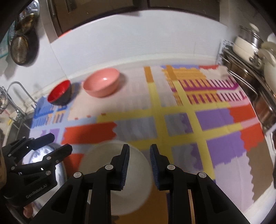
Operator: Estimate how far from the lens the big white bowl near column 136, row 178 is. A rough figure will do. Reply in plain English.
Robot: The depth of the big white bowl near column 136, row 178 is 17 cm.
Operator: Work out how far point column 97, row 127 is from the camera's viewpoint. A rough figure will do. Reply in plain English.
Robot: The camera sees point column 97, row 127 at a depth of 26 cm.
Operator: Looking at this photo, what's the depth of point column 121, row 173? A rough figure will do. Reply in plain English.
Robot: The z-distance from the camera to point column 121, row 173 is 7 cm.
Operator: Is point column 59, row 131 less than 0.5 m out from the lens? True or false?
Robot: True.
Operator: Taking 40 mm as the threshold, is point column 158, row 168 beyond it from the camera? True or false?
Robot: True.
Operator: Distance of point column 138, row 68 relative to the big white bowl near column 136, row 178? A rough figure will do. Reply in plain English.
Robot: Measured point to point, the big white bowl near column 136, row 178 and point column 138, row 68 are 37 cm apart.
